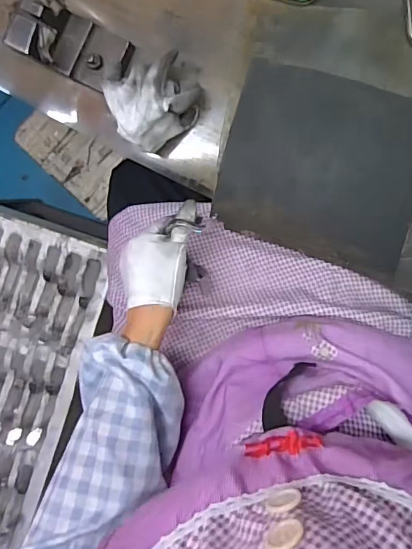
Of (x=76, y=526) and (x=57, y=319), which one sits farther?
(x=57, y=319)

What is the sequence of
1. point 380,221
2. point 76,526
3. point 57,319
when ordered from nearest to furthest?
point 76,526 < point 380,221 < point 57,319

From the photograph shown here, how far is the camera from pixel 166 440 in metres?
0.468

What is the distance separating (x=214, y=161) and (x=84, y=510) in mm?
334

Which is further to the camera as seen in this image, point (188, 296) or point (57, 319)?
point (57, 319)

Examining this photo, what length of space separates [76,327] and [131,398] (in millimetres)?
404

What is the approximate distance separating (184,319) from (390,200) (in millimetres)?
268

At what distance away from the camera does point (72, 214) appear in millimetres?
1395

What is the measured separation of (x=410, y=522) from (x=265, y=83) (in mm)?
387

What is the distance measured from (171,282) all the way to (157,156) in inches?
5.53

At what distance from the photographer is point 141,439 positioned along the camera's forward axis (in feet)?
1.400

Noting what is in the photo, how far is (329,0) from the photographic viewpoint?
17.17 inches

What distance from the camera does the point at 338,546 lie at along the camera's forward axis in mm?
225

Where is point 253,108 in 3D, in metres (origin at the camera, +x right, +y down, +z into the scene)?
(0.050, -0.176, 0.455)

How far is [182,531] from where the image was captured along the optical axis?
0.947 feet

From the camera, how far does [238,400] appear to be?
1.534ft

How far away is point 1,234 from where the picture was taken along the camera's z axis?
2.599ft

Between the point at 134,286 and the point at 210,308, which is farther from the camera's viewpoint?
the point at 210,308

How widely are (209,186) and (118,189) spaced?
192 millimetres

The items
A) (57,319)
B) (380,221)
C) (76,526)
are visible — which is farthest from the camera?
(57,319)

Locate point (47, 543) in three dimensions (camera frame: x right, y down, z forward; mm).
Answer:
(-117, 199, 398)

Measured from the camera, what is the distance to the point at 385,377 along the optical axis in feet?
1.423

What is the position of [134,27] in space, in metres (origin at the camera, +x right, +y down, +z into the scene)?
(-0.078, -0.273, 0.476)
